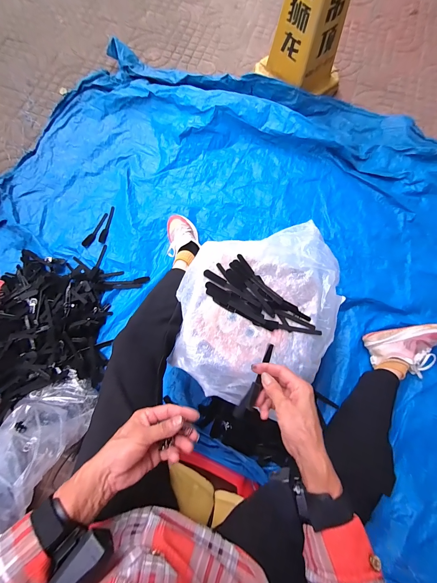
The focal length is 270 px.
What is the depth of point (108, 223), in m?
0.92
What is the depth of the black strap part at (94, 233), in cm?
91.4
